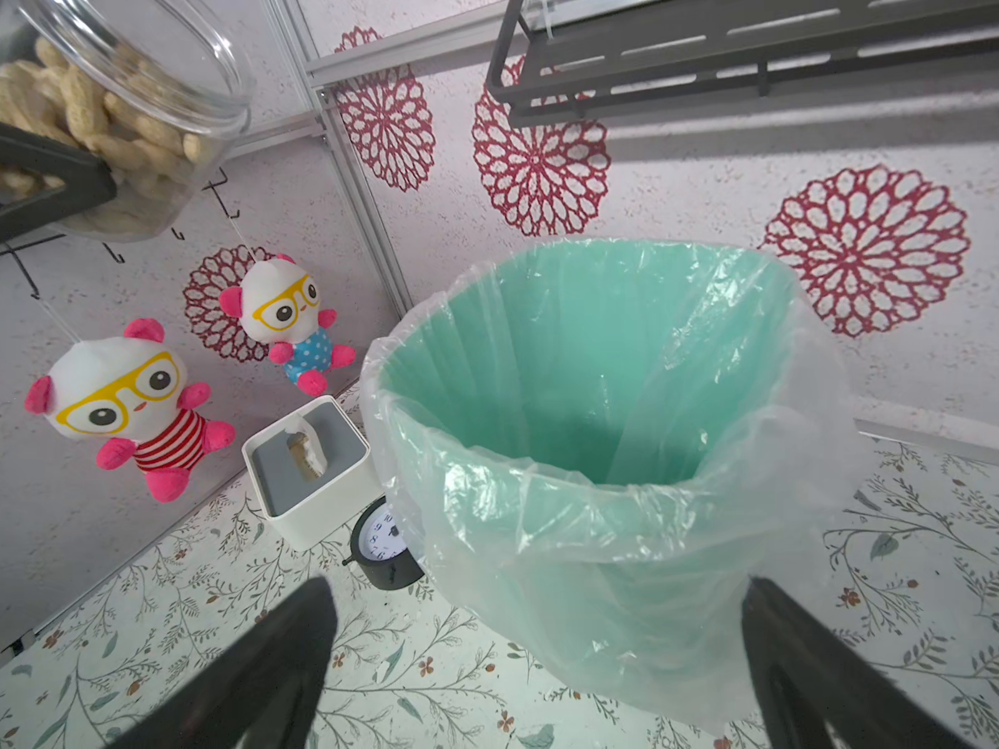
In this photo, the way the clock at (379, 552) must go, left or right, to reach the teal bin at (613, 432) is right.
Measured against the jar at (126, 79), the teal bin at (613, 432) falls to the right in the image.
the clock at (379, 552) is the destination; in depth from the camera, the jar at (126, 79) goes farther
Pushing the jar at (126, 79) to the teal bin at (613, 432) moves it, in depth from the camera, farther
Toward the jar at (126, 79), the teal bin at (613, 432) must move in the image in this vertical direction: up.
